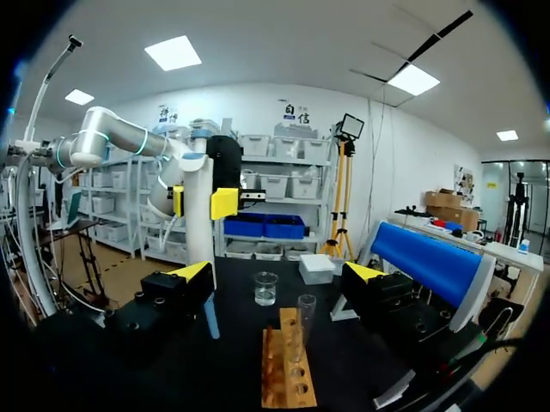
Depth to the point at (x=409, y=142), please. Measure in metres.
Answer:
Around 2.45 m.
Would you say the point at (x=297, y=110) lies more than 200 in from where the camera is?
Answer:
No.
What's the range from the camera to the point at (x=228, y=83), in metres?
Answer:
Around 2.26 m.
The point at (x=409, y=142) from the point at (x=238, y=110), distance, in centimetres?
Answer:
Around 287 cm.
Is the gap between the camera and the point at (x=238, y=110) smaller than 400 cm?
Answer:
Yes.
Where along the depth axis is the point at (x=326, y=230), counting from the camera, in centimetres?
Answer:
Around 193 cm.
